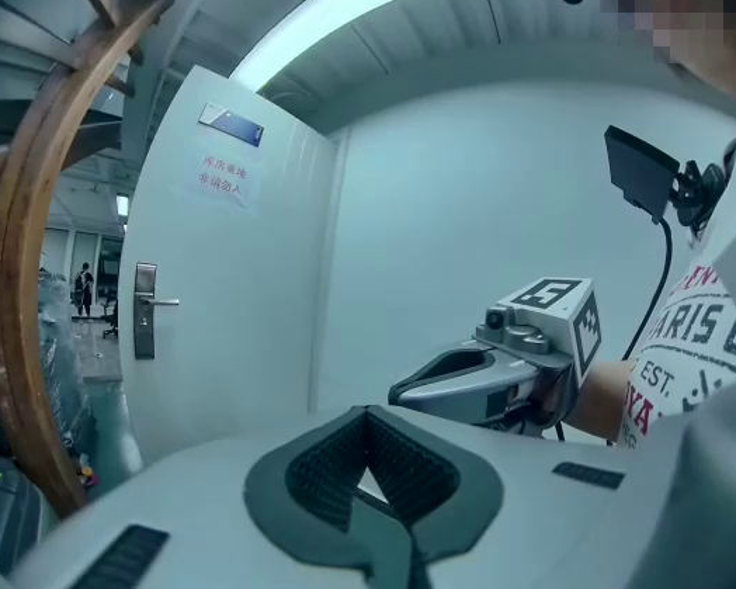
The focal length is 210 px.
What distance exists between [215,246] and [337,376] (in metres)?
0.848

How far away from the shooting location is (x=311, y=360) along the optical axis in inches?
45.69

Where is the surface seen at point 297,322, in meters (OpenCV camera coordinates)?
(-0.373, 0.146, 1.073)

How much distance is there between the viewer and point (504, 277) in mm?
725

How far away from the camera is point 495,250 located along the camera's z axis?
0.748m

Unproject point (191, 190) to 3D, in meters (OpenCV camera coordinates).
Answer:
(-0.676, -0.411, 0.636)

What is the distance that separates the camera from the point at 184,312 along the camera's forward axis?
657 millimetres

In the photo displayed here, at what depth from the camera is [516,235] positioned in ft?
2.326

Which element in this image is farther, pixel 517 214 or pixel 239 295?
pixel 239 295

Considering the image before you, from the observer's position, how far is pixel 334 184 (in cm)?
116.0

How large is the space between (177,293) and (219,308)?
179mm

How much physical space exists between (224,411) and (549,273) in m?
1.455

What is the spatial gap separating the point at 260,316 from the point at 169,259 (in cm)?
45.4

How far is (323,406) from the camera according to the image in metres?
1.114

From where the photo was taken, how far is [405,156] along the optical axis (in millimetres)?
960

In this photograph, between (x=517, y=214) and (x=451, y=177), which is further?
(x=451, y=177)

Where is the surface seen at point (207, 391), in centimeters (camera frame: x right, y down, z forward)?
(-68.0, 40.4, 71.4)

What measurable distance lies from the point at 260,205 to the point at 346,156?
613 millimetres

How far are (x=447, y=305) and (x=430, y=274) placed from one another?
0.147m

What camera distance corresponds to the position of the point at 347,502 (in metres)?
0.072

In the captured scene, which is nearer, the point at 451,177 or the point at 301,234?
the point at 451,177
